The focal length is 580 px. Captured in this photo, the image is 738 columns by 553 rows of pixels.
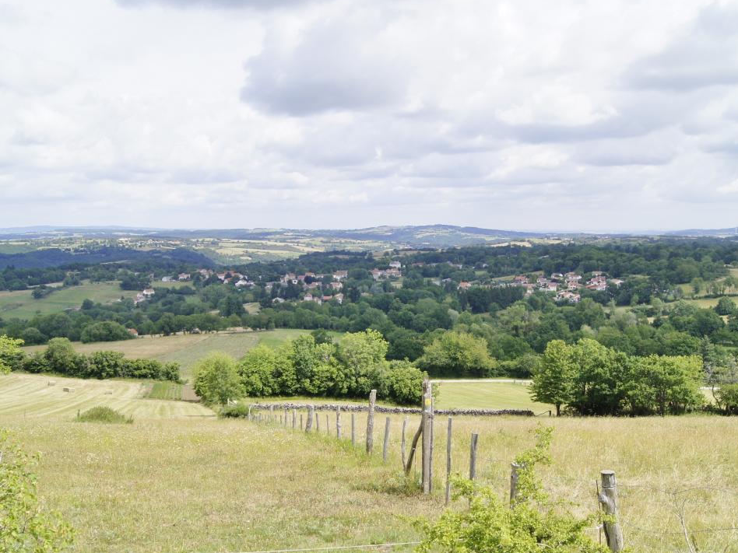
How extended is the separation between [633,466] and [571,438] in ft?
18.1

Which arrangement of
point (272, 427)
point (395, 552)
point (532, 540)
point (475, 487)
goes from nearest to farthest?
point (532, 540), point (475, 487), point (395, 552), point (272, 427)

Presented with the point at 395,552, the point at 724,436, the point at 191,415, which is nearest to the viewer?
the point at 395,552

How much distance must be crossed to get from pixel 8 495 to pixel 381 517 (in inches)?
311

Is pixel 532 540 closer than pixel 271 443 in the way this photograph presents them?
Yes

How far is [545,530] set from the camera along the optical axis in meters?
5.53

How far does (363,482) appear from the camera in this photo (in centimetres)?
1392

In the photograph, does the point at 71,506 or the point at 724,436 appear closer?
the point at 71,506

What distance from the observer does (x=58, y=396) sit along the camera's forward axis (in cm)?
7024

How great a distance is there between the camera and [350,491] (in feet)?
43.0

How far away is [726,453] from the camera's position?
52.0 ft

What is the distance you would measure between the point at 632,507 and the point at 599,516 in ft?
16.6

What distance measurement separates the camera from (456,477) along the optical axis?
6.28 metres

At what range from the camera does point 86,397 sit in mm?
69941

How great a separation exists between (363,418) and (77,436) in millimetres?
26437

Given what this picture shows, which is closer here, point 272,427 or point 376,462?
point 376,462

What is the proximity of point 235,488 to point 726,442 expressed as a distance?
15087mm

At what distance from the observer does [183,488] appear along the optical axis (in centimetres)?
1428

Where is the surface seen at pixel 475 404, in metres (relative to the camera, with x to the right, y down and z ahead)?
(11.90, 14.41, 63.42)

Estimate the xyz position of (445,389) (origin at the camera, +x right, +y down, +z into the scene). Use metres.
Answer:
(10.60, 15.61, 78.31)

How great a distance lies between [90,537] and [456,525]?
763 centimetres

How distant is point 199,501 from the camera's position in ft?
41.2

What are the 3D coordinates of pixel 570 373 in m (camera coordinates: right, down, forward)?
(20.04, 9.73, 56.28)
